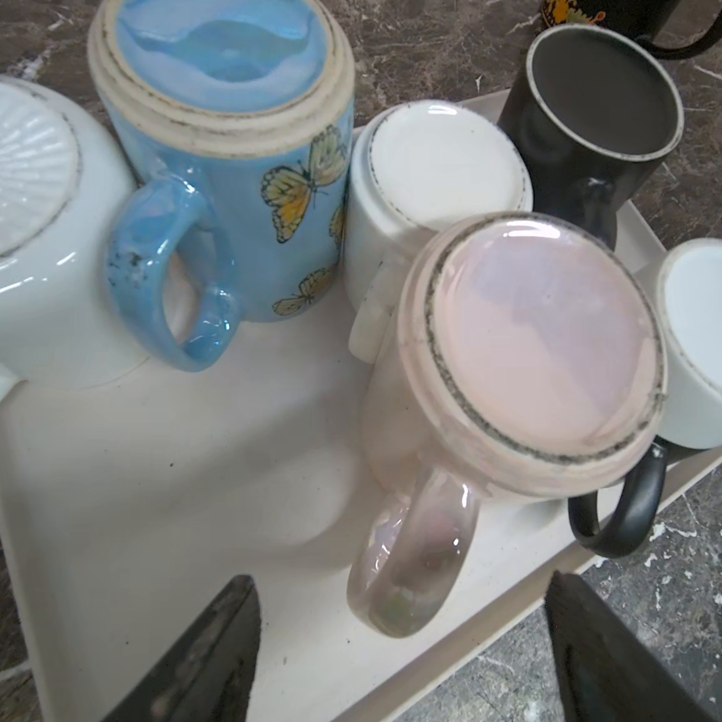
Estimate from the photo: is the blue butterfly mug seen at (226, 151) within 20 centimetres of the gripper's fingertips in a straight line?
Answer:
Yep.
To place the cream tray seen at (167, 507) at the blue butterfly mug seen at (226, 151), would a person move it down or up in the picture?
Answer:
Up.
Which vertical direction in the frame gets the pink mug seen at (542, 338) over to the matte black mug seen at (602, 97)?
Answer:
Up.
which way from the cream tray seen at (167, 507) are the jaws in the image, right or left?
Answer:
Right.
if the gripper shifts left, is it moving toward the matte black mug seen at (602, 97)?
Answer:
Nope.
To bring the cream tray seen at (167, 507) to the pink mug seen at (542, 338), is the motion to the right or to the left in the image?
Answer:
Right.
When the matte black mug seen at (602, 97) is moved over to the pink mug seen at (542, 338), does it end up farther from the camera or closer to it?
Answer:
Closer.
Look at the cream tray seen at (167, 507). Is the blue butterfly mug seen at (226, 151) closer to the camera than that, or farther?
Answer:
Closer.
